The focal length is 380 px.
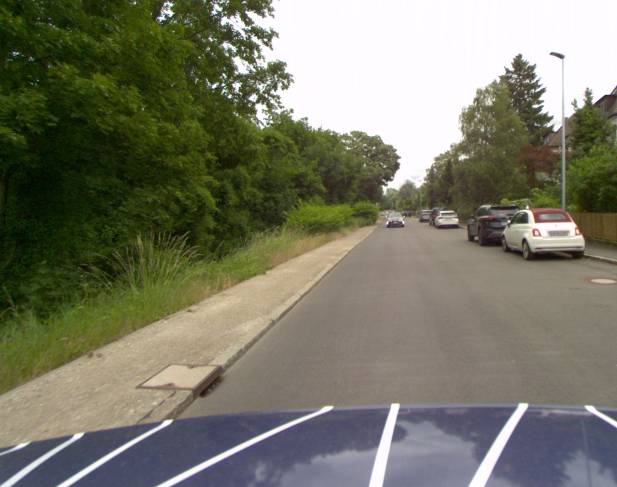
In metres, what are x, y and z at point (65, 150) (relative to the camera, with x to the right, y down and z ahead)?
(-5.04, -2.07, 9.55)

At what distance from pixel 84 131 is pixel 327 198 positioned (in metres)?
27.7

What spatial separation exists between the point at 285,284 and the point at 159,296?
2777 mm

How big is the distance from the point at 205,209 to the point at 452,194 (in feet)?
124

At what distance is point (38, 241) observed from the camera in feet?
30.9

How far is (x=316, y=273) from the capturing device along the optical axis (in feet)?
34.1

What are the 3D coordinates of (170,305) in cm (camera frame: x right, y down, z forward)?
(-193, 89, 637)

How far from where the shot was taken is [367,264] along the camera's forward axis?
471 inches

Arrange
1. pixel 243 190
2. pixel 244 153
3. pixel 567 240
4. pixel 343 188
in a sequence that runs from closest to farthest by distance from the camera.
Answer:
1. pixel 567 240
2. pixel 243 190
3. pixel 244 153
4. pixel 343 188

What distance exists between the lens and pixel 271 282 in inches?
366

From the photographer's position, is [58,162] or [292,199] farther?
[292,199]

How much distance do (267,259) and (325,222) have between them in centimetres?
834

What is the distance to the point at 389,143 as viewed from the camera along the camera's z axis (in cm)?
7208

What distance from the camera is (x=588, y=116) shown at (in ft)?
51.5

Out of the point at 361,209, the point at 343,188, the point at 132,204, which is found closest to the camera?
the point at 132,204

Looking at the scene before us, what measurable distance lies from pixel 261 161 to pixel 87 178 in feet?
51.6

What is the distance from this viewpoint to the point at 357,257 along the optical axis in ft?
45.7

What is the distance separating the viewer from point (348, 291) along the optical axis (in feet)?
26.9

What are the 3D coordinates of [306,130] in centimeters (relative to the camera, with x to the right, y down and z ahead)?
(14, -1054, 3570)

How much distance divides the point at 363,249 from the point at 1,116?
1236 cm

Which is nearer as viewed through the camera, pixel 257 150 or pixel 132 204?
pixel 132 204

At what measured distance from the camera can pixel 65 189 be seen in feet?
28.0

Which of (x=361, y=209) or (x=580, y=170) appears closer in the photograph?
(x=580, y=170)
